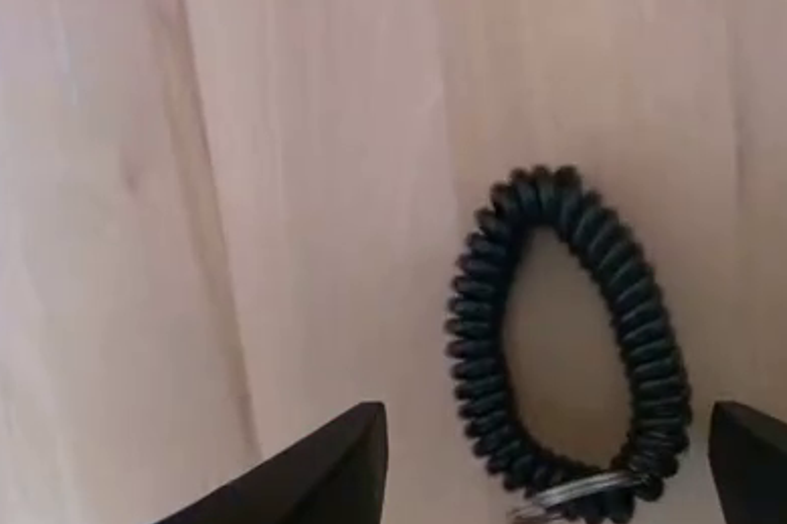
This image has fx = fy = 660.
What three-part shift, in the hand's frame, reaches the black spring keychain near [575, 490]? 0.4 cm to the right, then 0.8 cm down, then 0.3 cm back
